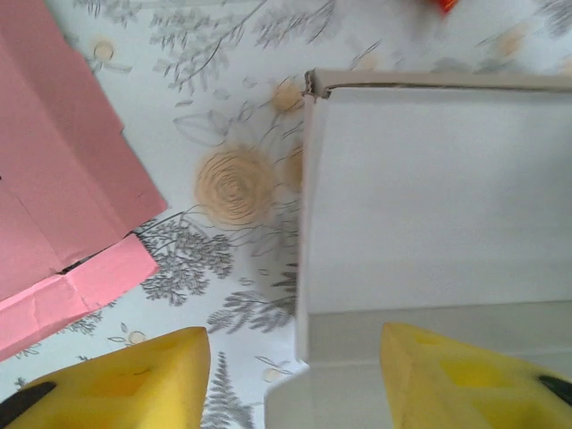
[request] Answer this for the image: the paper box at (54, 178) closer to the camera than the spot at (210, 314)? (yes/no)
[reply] Yes
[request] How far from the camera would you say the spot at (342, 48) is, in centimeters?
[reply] ~18.6 centimeters
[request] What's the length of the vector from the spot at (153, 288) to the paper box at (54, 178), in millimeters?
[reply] ~68 millimeters
